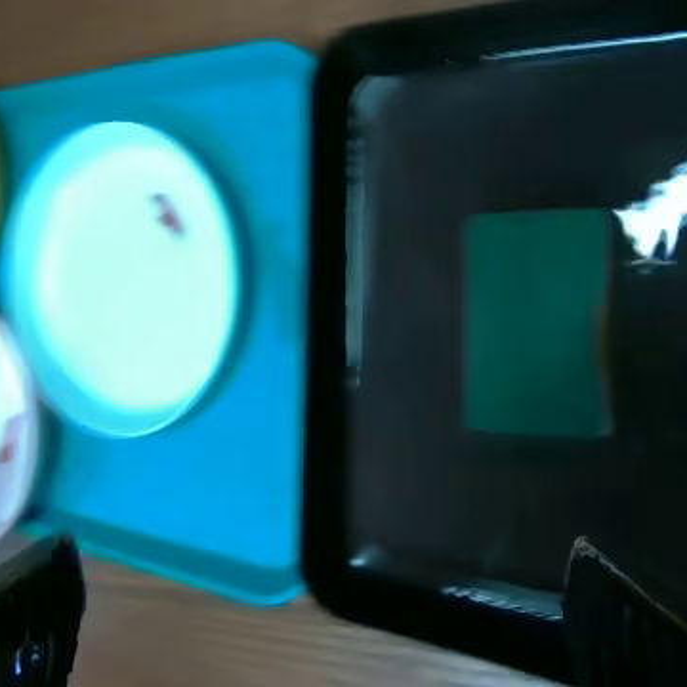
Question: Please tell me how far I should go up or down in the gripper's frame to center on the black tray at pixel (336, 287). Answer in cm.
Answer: Down: 3.3 centimeters.

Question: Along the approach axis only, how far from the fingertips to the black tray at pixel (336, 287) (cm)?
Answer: 22.2 centimeters.

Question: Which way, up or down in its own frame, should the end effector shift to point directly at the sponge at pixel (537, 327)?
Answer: Down.

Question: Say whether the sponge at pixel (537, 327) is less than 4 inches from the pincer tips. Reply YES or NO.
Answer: NO.

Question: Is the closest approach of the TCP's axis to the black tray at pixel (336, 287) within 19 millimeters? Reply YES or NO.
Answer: NO.

